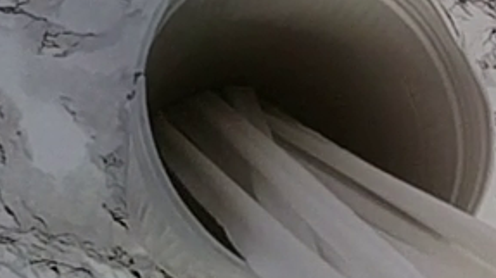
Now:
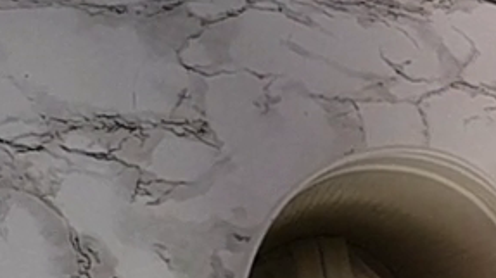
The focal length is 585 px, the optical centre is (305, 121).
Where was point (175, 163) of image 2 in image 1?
[84, 15]
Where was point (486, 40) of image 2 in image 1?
out of view
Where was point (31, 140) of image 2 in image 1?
out of view
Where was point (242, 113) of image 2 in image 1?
out of view
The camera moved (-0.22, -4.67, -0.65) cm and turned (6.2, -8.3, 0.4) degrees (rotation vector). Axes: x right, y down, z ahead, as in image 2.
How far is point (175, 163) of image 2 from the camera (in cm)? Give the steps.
In image 1: (84, 15)
Lens distortion: too large to triangulate
Estimated depth ≈ 32.3 cm
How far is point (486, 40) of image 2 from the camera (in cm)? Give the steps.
In image 1: out of view, so can't triangulate
Estimated depth ≈ 39.0 cm
